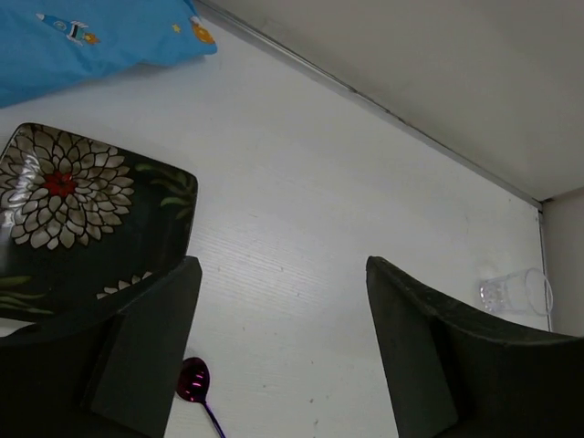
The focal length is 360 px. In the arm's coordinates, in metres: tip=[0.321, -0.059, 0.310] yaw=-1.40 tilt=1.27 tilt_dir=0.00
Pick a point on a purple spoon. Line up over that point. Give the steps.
Purple spoon: pixel (193, 385)
Going straight down, the gripper lands at: (160, 316)
Offset right in the image ≈ 0.039 m
Offset up in the image ≈ -0.071 m
Image right, in the arm's axes = (cos(yaw), sin(yaw)) = (cos(-1.40), sin(-1.40)) = (0.170, -0.985)
Image up, in the arm's axes = (-sin(yaw), cos(yaw)) = (0.985, 0.170)
Move = offset right × image right + offset up × image up = 0.039 × (0.170, -0.985) + (-0.071) × (0.985, 0.170) = (-0.063, -0.050) m
New position = tip + move = (0.321, -0.059) + (-0.063, -0.050) = (0.258, -0.109) m
Length of the move = √((-0.063)² + (-0.050)²) = 0.080 m
Already lined up (within 0.02 m)? 0.080 ≥ 0.02, so no
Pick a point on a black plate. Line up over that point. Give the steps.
Black plate: pixel (96, 213)
Going straight down, the gripper lands at: (160, 316)
Offset right in the image ≈ -0.080 m
Offset up in the image ≈ 0.104 m
Image right, in the arm's axes = (cos(yaw), sin(yaw)) = (cos(-1.40), sin(-1.40)) = (0.170, -0.985)
Image up, in the arm's axes = (-sin(yaw), cos(yaw)) = (0.985, 0.170)
Move = offset right × image right + offset up × image up = -0.080 × (0.170, -0.985) + 0.104 × (0.985, 0.170) = (0.089, 0.096) m
New position = tip + move = (0.321, -0.059) + (0.089, 0.096) = (0.410, 0.037) m
Length of the move = √(0.089² + 0.096²) = 0.131 m
Already lined up (within 0.02 m)? 0.131 ≥ 0.02, so no
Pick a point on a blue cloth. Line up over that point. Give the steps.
Blue cloth: pixel (57, 43)
Going straight down, the gripper lands at: (160, 316)
Offset right in the image ≈ -0.144 m
Offset up in the image ≈ 0.269 m
Image right, in the arm's axes = (cos(yaw), sin(yaw)) = (cos(-1.40), sin(-1.40)) = (0.170, -0.985)
Image up, in the arm's axes = (-sin(yaw), cos(yaw)) = (0.985, 0.170)
Move = offset right × image right + offset up × image up = -0.144 × (0.170, -0.985) + 0.269 × (0.985, 0.170) = (0.240, 0.188) m
New position = tip + move = (0.321, -0.059) + (0.240, 0.188) = (0.561, 0.129) m
Length of the move = √(0.240² + 0.188²) = 0.305 m
Already lined up (within 0.02 m)? 0.305 ≥ 0.02, so no
